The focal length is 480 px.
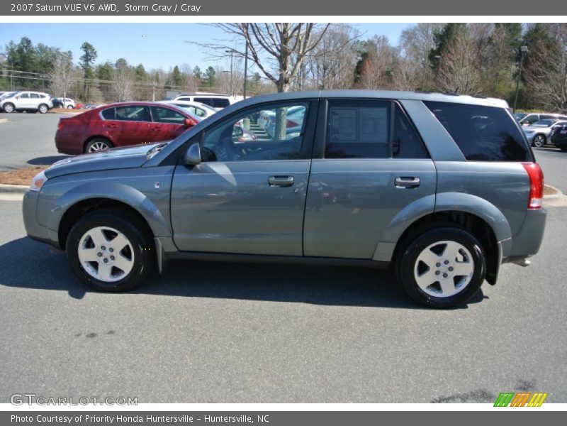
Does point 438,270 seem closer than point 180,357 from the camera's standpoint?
No

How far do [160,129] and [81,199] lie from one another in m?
7.26

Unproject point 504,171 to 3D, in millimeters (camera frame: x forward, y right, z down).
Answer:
(3934, 1826, -343)

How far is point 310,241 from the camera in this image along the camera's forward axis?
4.08 meters

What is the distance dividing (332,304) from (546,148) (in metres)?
24.4

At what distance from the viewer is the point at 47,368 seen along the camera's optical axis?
3.10 meters

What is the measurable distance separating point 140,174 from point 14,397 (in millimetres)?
1999

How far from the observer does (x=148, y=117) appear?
11.3 meters

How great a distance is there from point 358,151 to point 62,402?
9.34 ft

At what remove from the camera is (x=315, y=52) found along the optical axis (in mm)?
10844

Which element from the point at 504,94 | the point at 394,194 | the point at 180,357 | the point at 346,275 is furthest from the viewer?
the point at 504,94

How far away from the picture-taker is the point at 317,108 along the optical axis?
162 inches

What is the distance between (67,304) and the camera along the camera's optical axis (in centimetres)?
406

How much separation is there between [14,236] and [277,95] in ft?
12.7

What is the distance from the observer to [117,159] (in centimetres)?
436

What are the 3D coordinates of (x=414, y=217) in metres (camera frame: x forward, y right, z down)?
(3.94, 1.08, 0.04)

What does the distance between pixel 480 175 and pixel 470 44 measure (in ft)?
123

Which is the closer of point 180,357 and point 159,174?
point 180,357

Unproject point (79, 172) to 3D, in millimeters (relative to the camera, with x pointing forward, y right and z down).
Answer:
(4320, -1851, -364)

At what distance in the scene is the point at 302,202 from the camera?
3.99 meters

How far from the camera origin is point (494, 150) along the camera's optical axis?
402cm

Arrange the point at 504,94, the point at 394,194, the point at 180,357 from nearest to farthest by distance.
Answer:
1. the point at 180,357
2. the point at 394,194
3. the point at 504,94

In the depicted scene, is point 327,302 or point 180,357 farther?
point 327,302
